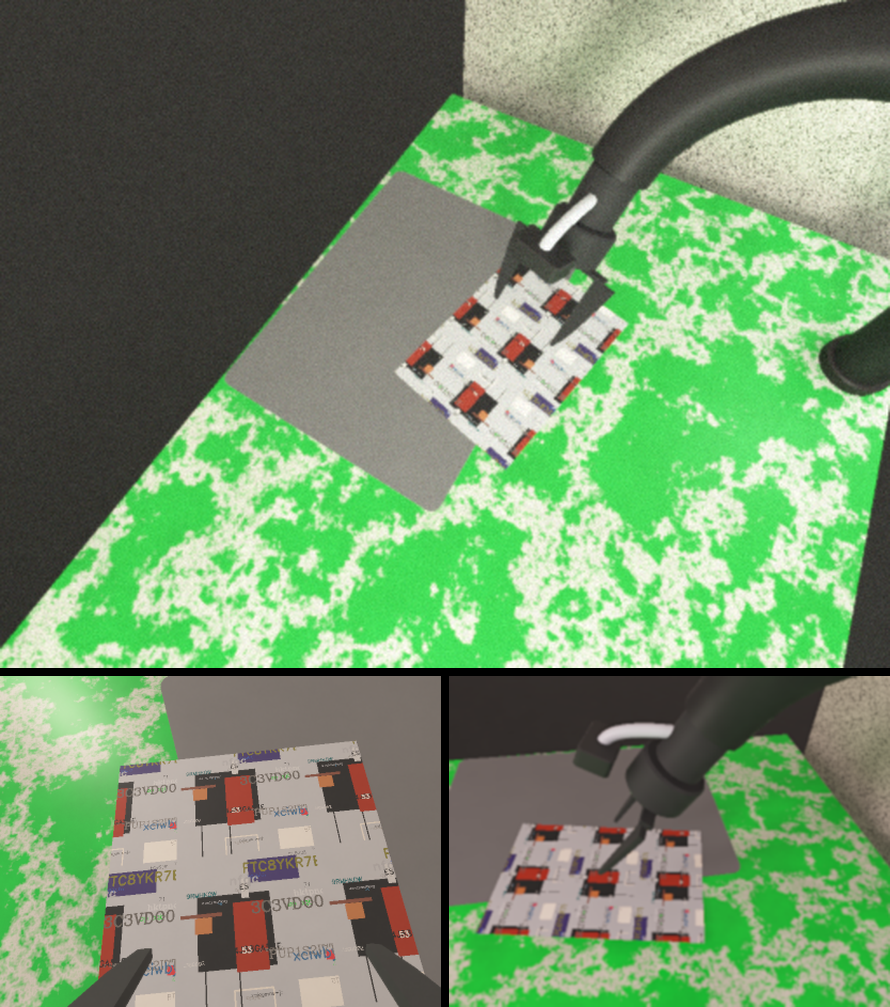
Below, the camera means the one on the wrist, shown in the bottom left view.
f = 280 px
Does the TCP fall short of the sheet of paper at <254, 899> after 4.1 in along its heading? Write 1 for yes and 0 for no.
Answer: 0
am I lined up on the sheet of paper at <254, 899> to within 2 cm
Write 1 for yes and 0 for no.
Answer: 1
